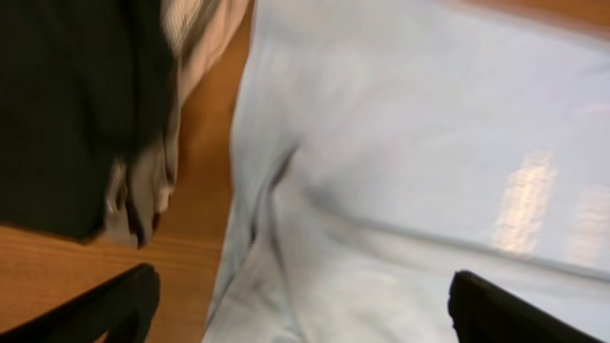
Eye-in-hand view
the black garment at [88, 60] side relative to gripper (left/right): left
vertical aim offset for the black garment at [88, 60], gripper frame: up: 6 cm
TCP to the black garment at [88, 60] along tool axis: 7 cm
